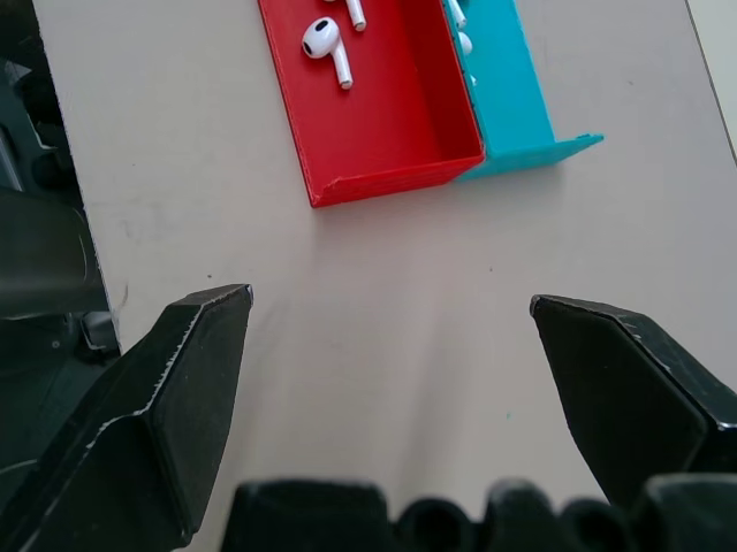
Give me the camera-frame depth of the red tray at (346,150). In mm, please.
203
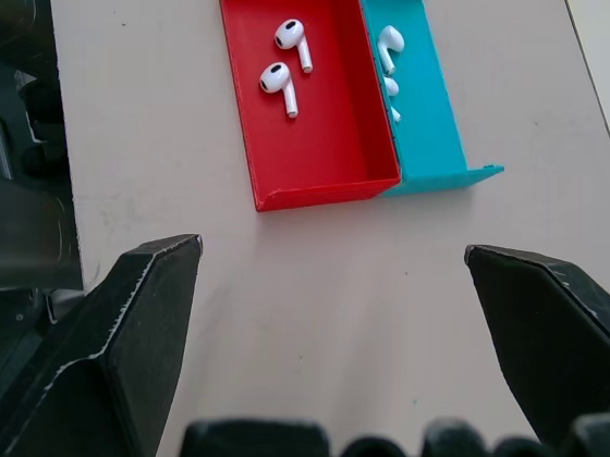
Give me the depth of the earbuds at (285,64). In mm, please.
249
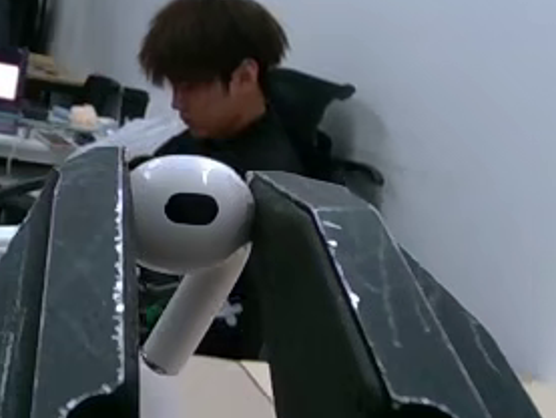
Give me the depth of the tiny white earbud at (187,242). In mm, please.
102
